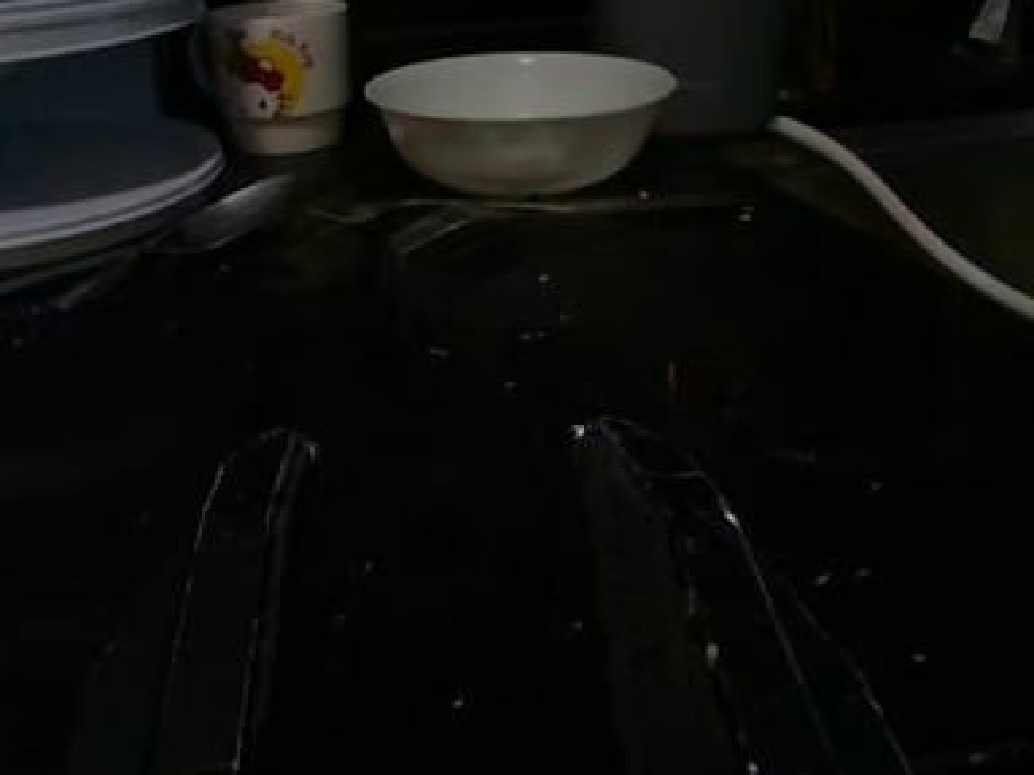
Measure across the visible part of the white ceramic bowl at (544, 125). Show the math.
Real span ≈ 13.1 cm
Endpoints: (386, 125), (652, 125)
Span in the image = 652 - 386 = 266 px
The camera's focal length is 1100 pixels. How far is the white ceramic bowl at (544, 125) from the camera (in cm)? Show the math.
Distance from the camera = focal length · real span / span in the image = 1100 · 13.1 / 266 = 54.2 cm
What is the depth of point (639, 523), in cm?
9.1
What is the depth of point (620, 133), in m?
0.53
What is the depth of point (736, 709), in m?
0.07
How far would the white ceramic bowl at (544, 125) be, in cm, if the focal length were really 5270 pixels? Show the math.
Distance from the camera = focal length · real span / span in the image = 5270 · 13.1 / 266 = 259.5 cm
